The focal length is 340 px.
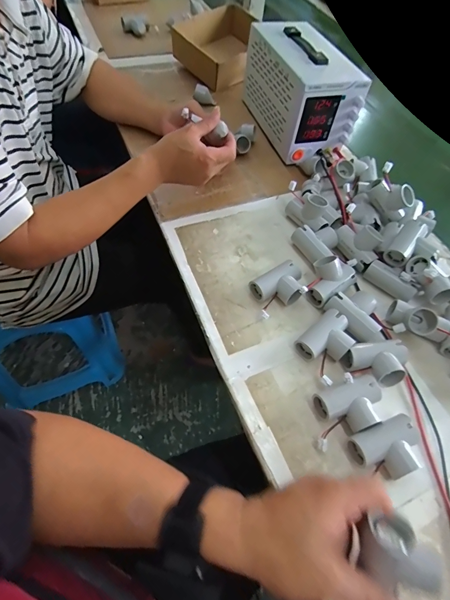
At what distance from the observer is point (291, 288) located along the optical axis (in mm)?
470

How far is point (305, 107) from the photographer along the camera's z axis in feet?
1.89

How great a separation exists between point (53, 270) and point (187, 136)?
0.35 meters

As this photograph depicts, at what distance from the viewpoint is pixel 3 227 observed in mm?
436

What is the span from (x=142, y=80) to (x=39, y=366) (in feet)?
3.10

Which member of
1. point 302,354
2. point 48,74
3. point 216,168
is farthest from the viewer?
point 48,74

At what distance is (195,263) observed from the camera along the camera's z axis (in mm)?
521

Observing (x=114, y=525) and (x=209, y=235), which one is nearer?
(x=114, y=525)

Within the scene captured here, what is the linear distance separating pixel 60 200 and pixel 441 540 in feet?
1.99

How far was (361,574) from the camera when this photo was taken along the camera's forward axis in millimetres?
255

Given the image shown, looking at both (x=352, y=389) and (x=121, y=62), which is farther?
(x=121, y=62)

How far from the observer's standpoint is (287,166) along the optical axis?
2.184 ft

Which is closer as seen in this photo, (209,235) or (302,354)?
(302,354)

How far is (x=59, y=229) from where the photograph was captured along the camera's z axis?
0.48m

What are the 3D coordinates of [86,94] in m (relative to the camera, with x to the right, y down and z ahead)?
(-0.283, -0.422, 0.694)

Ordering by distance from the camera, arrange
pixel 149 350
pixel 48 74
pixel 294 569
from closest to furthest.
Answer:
pixel 294 569 → pixel 48 74 → pixel 149 350

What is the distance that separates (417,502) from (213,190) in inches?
21.24

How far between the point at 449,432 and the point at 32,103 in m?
0.79

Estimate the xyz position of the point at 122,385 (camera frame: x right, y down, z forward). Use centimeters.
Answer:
(-35.1, 29.2, 115.4)

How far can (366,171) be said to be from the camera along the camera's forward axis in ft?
2.09

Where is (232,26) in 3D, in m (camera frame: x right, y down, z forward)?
(0.022, -0.754, 0.933)

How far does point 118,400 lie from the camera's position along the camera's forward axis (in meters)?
1.12
